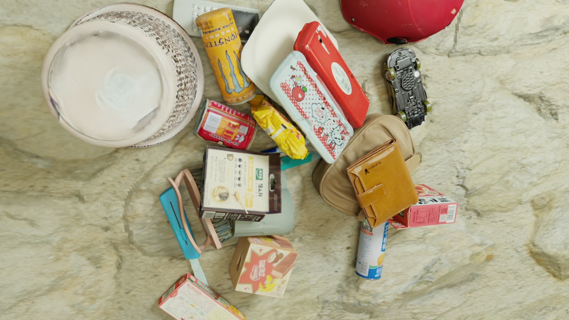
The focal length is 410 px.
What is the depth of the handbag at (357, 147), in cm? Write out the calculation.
Opposite edges: (326, 202), (405, 125)
True span ~ 20.8 cm
Apparent span = sqrt((405 - 326)**2 + (202 - 125)**2) = 110 px
Depth = focal length * true span / apparent span = 410 * 20.8 / 110 = 77.5 cm
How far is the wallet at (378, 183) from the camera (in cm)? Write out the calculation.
Opposite edges: (369, 152), (395, 215)
True span ~ 11.9 cm
Apparent span = sqrt((395 - 369)**2 + (215 - 152)**2) = 68 px
Depth = focal length * true span / apparent span = 410 * 11.9 / 68 = 71.8 cm
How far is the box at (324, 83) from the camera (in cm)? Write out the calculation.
Opposite edges: (297, 36), (360, 126)
True span ~ 18.4 cm
Apparent span = sqrt((360 - 297)**2 + (126 - 36)**2) = 110 px
Depth = focal length * true span / apparent span = 410 * 18.4 / 110 = 68.6 cm
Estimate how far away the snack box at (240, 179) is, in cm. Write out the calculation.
Opposite edges: (202, 183), (281, 183)
True span ~ 13.0 cm
Apparent span = 281 - 202 = 79 px
Depth = focal length * true span / apparent span = 410 * 13.0 / 79 = 67.5 cm
